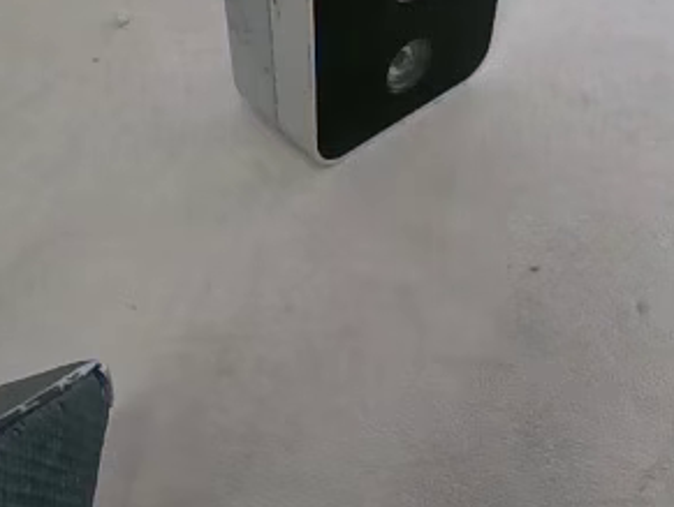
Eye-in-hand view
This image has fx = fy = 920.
Q: How distant is pixel (174,311) from pixel (589,267) in cm? Just the number.
A: 5.9
Q: How far off is pixel (313,188) from whoever took this picture in cm? Just the number.
A: 14.2
Q: Based on this photo, what's the distance between pixel (98,107) and pixel (552,12) in cm? Just the number.
A: 8.2
Q: Give the depth of pixel (255,10) relative to the camera. I need it in cm. Just the number.
A: 13.5
Q: Could you estimate how far pixel (174,311) is from the camera in cm? Just the number.
A: 12.7
Q: How far off is pixel (170,45) from whoever took this picture in cm? Just the number.
A: 16.5
Q: Pixel (98,107) is less than 6 centimetres from camera, true? Return a boolean.
A: False
